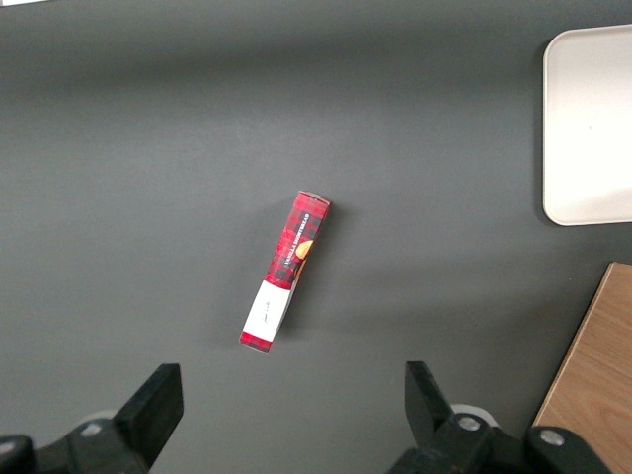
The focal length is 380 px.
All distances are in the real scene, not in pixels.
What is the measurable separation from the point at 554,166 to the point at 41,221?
2.461 ft

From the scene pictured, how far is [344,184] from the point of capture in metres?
0.548

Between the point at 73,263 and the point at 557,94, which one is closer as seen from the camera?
the point at 557,94

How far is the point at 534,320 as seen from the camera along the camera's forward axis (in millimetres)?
565

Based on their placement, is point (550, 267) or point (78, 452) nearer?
point (78, 452)

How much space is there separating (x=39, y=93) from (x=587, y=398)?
870mm

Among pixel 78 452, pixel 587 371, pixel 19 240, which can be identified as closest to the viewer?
pixel 78 452

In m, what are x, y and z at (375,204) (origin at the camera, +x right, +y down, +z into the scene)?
(0.082, -0.053, 0.550)

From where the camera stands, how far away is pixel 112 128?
1.799ft

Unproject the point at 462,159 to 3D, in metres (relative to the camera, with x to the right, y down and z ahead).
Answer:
(0.203, -0.117, 0.539)

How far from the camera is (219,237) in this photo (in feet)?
1.851

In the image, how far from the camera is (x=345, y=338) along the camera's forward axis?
0.579m

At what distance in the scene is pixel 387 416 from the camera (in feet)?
1.964

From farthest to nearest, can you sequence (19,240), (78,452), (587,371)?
1. (19,240)
2. (587,371)
3. (78,452)

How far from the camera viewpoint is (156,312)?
0.583 meters

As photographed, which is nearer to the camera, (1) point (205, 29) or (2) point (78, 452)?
(2) point (78, 452)

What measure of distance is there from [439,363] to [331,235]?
0.260 m

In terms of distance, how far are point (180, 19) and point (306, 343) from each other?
19.54 inches

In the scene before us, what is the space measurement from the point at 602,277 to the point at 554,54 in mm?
321

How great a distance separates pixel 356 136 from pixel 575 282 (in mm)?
383

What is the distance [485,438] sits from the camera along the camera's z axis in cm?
9.2

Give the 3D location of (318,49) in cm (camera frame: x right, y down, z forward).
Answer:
(0.0, -26.5, 52.5)

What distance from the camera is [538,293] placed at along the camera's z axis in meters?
0.560
